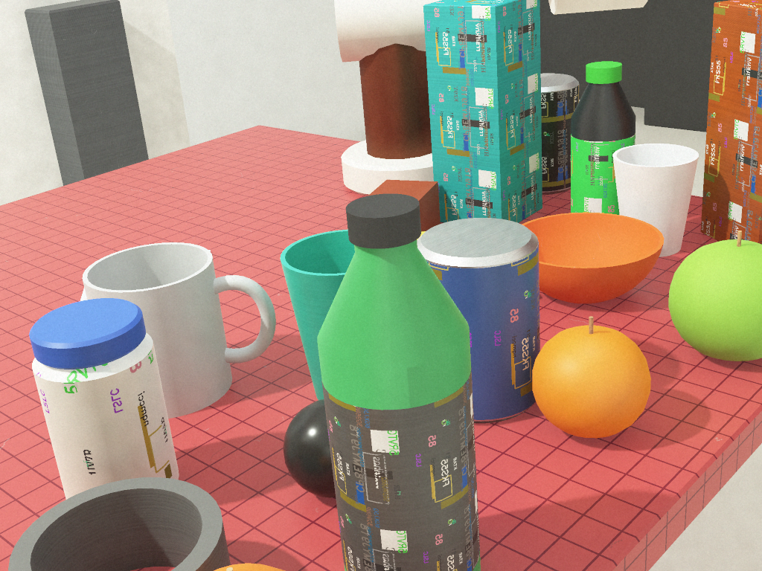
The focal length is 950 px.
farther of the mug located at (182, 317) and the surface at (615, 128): the surface at (615, 128)
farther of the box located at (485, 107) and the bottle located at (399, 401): the box
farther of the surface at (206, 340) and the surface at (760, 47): the surface at (760, 47)
